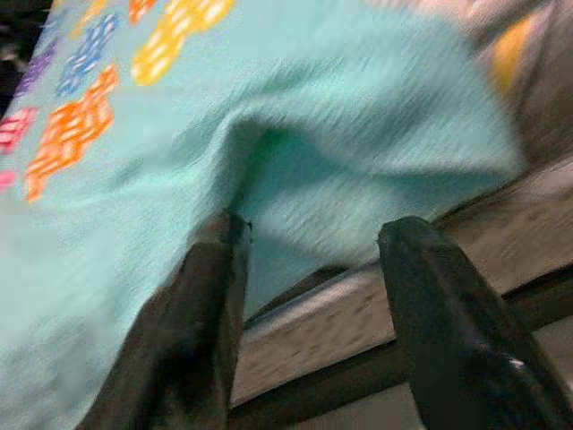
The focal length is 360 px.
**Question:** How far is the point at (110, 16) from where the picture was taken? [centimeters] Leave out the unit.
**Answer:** 41.1

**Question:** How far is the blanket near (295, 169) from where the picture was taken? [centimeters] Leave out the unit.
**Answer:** 11.3

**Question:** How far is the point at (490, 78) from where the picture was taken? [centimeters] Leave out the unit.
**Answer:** 9.7

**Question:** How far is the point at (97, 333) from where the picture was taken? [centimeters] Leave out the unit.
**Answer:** 17.9

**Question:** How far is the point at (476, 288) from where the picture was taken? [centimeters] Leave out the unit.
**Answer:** 6.5

